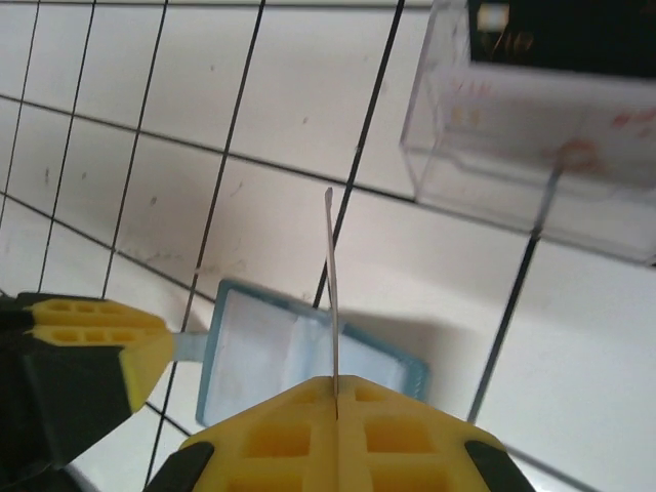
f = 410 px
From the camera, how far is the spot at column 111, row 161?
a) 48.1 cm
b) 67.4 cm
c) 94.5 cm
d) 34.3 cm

d

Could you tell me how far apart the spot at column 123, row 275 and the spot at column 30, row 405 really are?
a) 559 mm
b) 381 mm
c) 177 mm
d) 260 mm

c

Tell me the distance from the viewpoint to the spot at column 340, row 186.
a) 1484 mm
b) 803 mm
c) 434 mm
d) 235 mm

d

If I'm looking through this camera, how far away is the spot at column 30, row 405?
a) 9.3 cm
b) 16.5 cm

b

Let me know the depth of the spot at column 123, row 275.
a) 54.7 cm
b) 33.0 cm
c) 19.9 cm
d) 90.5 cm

b

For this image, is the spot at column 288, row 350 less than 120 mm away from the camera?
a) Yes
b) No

b

